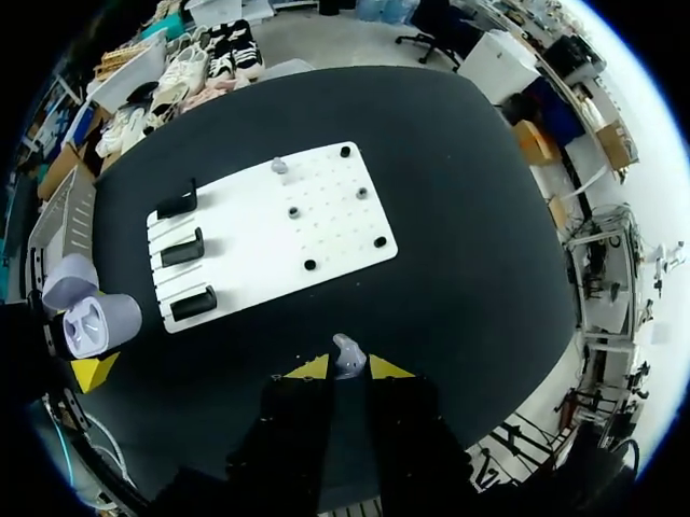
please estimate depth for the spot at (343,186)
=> Close to 10.0 in.
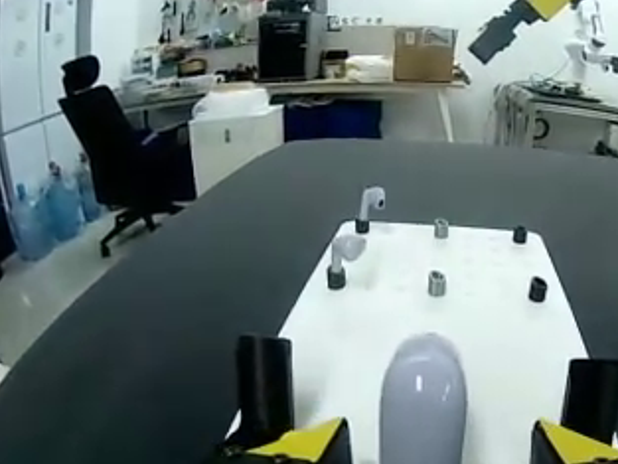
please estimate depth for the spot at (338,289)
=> Close to 9.8 in.
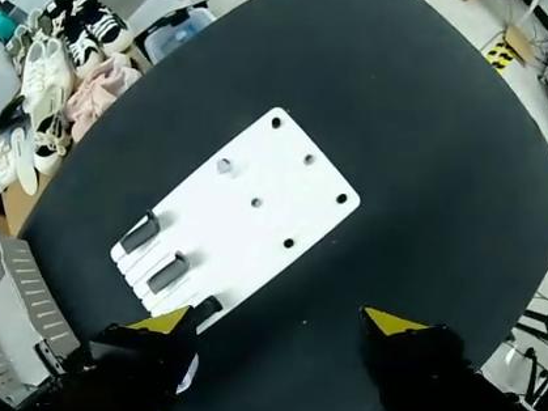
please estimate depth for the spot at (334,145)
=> Close to 13.1 in.
